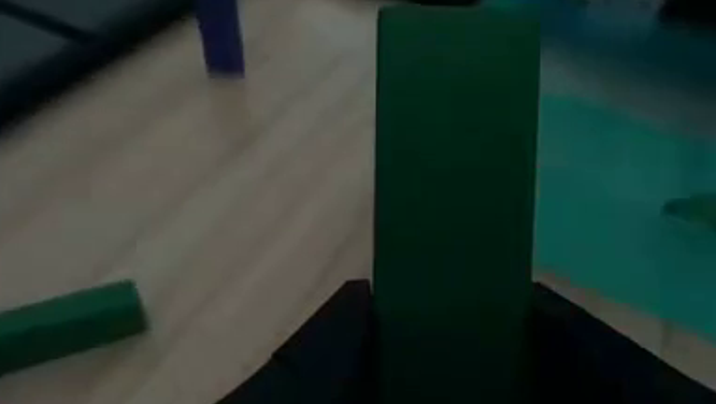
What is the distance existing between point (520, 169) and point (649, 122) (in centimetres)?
36.3

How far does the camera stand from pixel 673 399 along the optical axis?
0.205ft

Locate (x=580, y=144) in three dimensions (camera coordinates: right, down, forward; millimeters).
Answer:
(144, -37, 384)

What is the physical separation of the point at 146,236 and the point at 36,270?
0.176 feet

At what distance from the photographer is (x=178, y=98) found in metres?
0.417

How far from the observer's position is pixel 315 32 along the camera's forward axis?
0.486 metres

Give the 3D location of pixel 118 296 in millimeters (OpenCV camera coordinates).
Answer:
(-104, 41, 270)

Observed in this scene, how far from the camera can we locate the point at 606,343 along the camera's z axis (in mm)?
79

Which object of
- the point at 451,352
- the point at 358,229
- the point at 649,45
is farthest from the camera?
the point at 649,45

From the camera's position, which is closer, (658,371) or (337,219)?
(658,371)

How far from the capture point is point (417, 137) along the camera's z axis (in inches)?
3.61

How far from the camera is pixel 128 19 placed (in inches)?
18.15

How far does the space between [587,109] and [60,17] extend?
2257 mm

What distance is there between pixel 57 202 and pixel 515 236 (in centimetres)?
31.5

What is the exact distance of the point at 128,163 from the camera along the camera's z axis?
368 millimetres

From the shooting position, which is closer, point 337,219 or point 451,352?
point 451,352

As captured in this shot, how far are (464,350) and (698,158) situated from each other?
35.5 cm

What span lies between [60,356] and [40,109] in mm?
198

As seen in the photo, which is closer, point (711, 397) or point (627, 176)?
point (711, 397)

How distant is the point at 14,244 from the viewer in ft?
1.051

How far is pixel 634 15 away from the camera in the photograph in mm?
426

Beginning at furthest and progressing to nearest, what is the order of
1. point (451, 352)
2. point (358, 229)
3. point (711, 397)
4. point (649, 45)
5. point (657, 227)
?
point (649, 45) → point (358, 229) → point (657, 227) → point (451, 352) → point (711, 397)

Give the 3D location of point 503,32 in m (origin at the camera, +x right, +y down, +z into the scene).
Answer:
(0.022, -0.026, 0.091)
